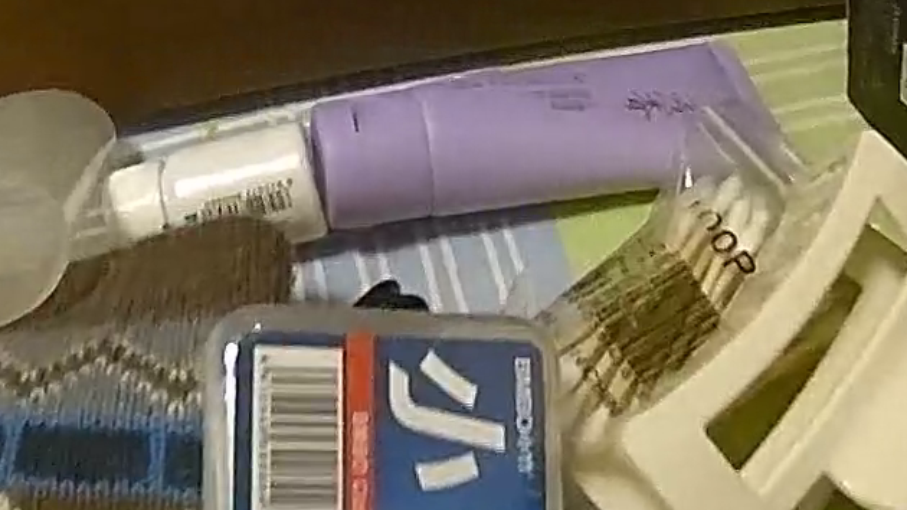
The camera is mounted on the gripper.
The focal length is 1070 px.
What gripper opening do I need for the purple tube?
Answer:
The estimated width of the purple tube is 30 mm.
